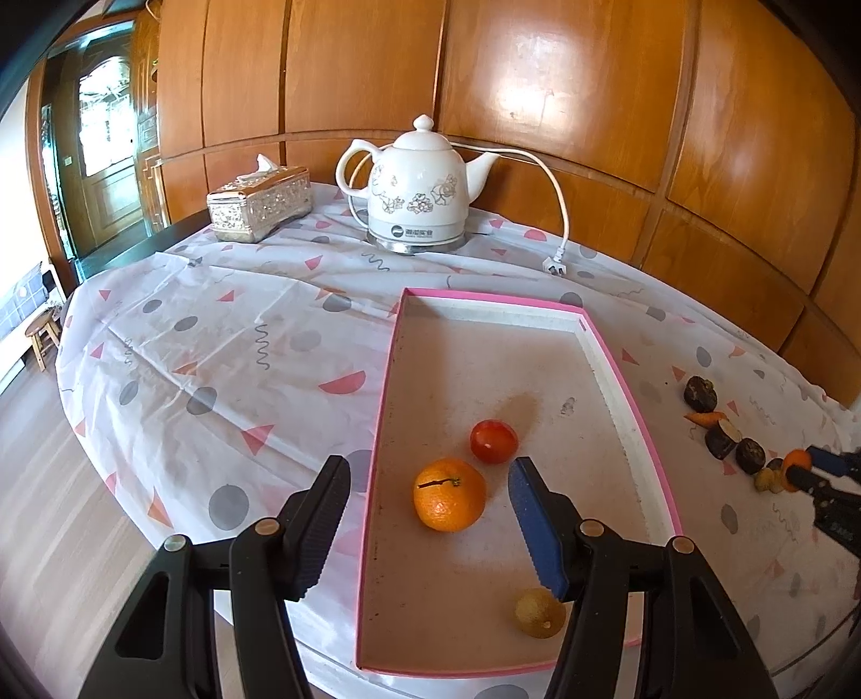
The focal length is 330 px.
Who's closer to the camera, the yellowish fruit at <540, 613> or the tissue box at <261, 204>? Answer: yellowish fruit
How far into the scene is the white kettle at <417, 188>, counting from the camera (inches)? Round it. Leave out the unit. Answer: 15
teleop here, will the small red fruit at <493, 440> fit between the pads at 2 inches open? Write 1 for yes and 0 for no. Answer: 1
